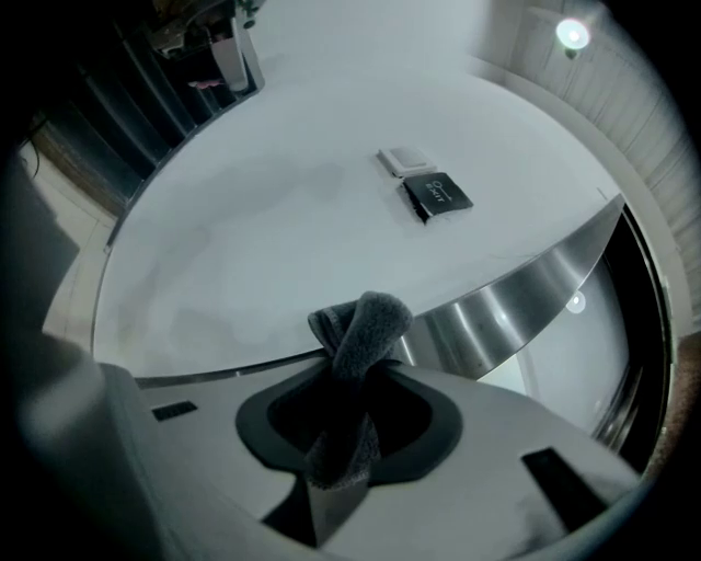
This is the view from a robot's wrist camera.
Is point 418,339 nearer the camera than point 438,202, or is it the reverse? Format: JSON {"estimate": "point 418,339"}
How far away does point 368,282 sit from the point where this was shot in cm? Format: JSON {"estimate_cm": 19.5}
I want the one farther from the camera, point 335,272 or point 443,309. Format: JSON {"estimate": "point 335,272"}
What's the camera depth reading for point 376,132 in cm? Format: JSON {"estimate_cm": 32.4}
